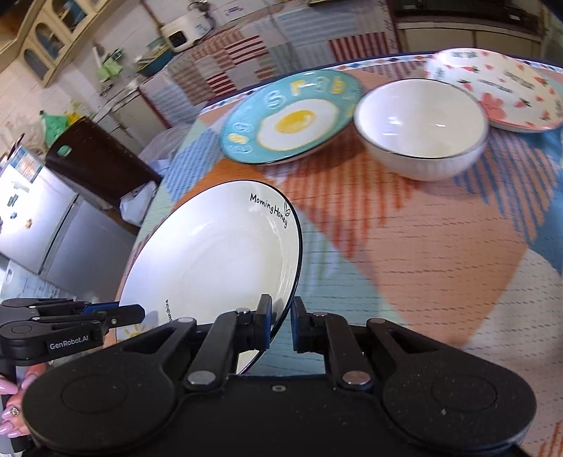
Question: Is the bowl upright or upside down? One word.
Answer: Upright

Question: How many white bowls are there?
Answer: There is one white bowl.

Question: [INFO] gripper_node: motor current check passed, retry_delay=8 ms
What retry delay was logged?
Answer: 8 ms

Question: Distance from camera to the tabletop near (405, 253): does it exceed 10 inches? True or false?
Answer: False.

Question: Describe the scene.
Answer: A black gripper holds a white dark-rimmed plate over a table with a colourful patchwork cloth. Two patterned plates and a white bowl sit further back on the table. Behind it is a kitchen area with cabinets, a counter and a dark chair.

